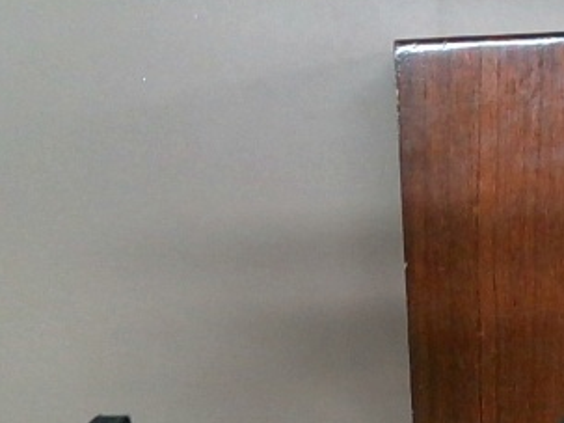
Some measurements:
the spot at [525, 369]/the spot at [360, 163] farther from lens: spot at [360, 163]
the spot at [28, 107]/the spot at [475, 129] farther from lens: spot at [28, 107]
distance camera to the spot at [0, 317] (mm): 644
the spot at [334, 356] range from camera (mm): 603
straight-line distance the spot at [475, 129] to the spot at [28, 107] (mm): 394
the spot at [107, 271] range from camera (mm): 621
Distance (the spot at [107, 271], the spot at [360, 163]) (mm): 226
